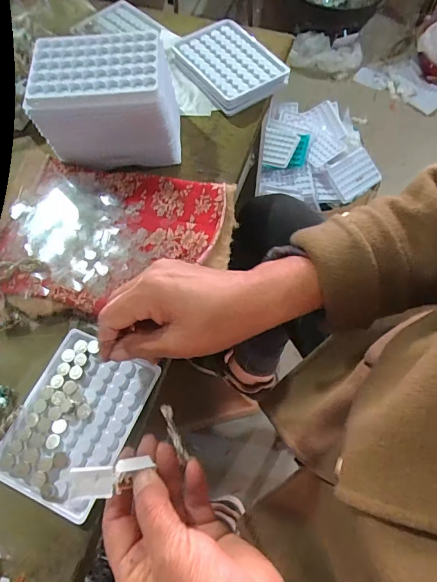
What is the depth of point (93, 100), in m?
0.36
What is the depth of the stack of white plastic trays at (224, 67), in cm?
48.3
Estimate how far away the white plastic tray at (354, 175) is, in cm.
91.0
